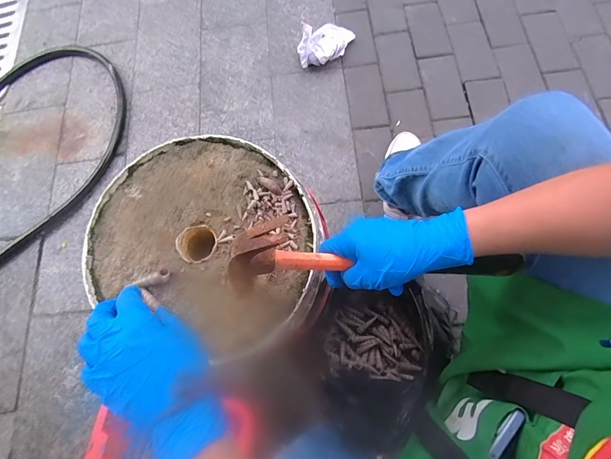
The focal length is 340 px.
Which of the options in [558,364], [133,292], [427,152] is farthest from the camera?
[427,152]

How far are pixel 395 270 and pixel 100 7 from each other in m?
1.157

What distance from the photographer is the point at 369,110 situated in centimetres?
84.3

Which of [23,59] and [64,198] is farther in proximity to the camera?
[23,59]

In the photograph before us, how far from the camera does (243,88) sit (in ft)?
2.909

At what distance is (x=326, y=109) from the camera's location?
855 mm

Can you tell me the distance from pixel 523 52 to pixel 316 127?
53.8cm

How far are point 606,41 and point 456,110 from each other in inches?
15.35

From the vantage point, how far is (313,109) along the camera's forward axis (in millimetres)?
858

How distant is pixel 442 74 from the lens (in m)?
0.851

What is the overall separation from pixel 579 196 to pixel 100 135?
3.215 ft

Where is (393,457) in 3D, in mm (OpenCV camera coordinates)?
(125, 324, 490)

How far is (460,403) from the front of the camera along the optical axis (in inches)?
18.94

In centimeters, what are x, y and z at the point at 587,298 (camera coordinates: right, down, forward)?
(30.4, 7.4, 36.9)

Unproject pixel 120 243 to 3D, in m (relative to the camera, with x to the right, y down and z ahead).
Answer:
(-0.235, 0.018, 0.437)

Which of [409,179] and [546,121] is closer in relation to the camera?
[546,121]

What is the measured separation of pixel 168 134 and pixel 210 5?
0.390 meters

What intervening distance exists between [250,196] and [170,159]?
0.125m

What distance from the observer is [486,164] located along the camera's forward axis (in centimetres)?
40.4

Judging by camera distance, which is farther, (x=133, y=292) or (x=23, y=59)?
(x=23, y=59)

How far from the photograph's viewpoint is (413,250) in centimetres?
32.4

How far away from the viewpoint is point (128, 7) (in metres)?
0.975

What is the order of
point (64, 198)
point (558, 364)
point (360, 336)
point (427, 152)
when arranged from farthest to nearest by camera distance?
1. point (64, 198)
2. point (360, 336)
3. point (427, 152)
4. point (558, 364)
